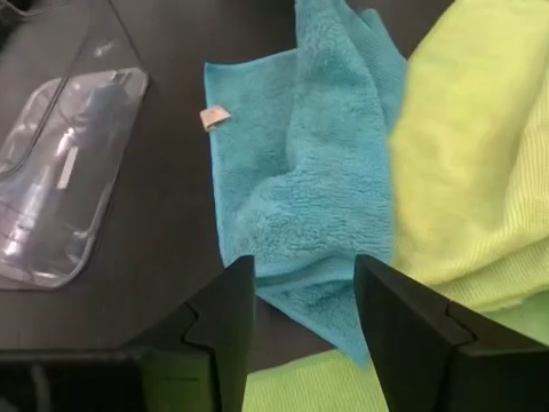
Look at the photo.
From the camera, how far is point (221, 330)? Use cm. A rough figure will do. Number only.
6

point (133, 98) further than 17 centimeters from cam
yep

Determine the distance from point (133, 98) to point (221, 330). Use cm. A rough figure will do. Number only.
34

Measure the straight-line distance from point (483, 80) to point (255, 370). Use cm. A rough figure will do. Number only.
24

Is the distance from the camera to point (395, 294) smaller than the distance from the camera to point (483, 80)?
yep

does point (249, 268) sit closer to the lens than point (255, 370) does
yep

Point (361, 237) and point (249, 268): distance? Use cm. A rough figure will do. Number only.
11

